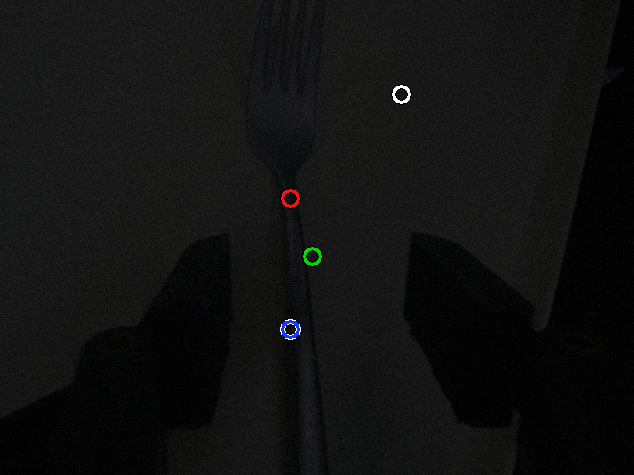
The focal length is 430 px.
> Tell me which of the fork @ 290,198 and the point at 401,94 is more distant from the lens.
The point at 401,94
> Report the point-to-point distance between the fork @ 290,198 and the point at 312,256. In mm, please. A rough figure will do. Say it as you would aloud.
Twenty millimetres
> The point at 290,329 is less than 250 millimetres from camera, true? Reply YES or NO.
YES
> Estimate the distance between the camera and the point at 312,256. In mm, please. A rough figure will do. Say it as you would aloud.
One hundred thirty-nine millimetres
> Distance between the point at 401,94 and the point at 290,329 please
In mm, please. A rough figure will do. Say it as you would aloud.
Ninety-nine millimetres
